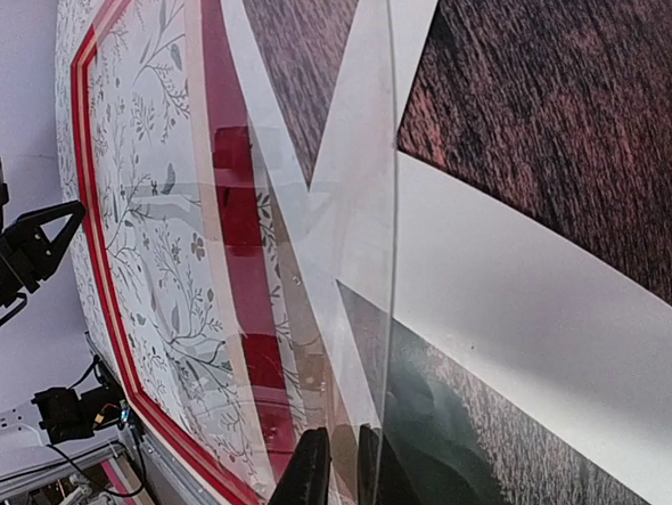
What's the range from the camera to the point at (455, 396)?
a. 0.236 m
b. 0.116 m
b.
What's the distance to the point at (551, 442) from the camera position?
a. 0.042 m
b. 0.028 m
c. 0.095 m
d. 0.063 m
c.
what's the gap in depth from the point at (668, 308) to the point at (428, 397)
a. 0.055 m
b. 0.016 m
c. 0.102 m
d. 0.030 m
a.
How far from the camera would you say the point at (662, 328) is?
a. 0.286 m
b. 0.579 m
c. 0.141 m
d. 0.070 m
d.
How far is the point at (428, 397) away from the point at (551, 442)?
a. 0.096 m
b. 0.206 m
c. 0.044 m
c.
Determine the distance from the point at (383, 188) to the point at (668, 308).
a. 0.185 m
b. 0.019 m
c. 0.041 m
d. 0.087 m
d.
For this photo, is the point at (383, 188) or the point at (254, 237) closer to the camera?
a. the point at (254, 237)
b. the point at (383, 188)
b.
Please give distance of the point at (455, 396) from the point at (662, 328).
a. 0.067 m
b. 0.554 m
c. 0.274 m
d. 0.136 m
a.
